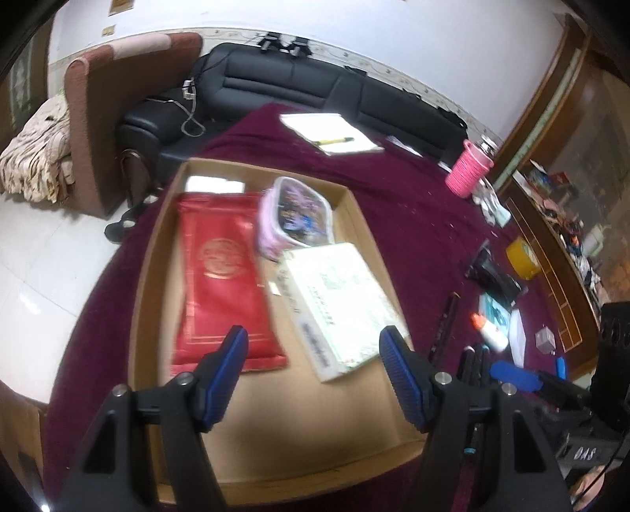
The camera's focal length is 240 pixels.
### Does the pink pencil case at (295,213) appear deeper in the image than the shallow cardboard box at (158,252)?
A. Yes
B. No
A

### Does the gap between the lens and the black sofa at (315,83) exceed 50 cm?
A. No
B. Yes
B

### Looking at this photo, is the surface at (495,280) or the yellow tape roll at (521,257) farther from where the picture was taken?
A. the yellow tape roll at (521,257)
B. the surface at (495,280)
A

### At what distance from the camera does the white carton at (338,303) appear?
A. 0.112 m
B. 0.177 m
B

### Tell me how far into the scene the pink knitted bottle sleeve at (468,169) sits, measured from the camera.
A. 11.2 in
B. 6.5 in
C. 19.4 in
C

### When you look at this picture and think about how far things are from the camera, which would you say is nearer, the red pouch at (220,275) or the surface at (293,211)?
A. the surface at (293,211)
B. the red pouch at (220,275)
B

